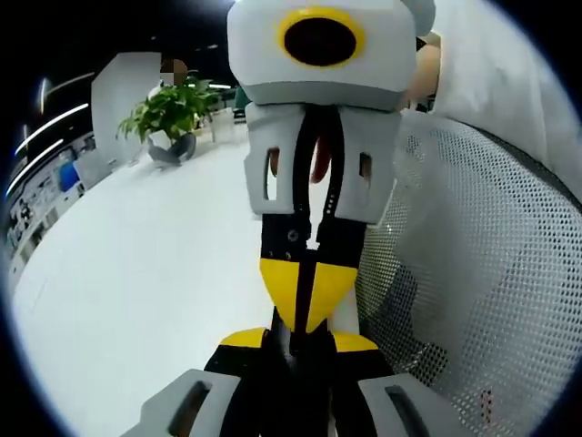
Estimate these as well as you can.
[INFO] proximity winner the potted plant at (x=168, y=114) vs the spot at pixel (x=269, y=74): the spot at pixel (x=269, y=74)
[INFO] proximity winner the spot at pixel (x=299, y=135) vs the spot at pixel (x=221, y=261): the spot at pixel (x=299, y=135)
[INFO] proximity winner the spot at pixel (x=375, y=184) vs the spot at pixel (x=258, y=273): the spot at pixel (x=375, y=184)
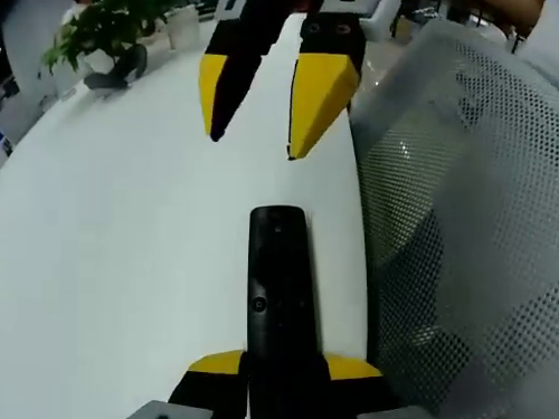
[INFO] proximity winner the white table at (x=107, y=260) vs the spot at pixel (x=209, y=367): the spot at pixel (x=209, y=367)
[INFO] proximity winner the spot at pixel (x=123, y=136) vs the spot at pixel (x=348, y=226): the spot at pixel (x=348, y=226)
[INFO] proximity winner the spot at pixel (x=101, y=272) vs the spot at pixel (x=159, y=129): the spot at pixel (x=101, y=272)
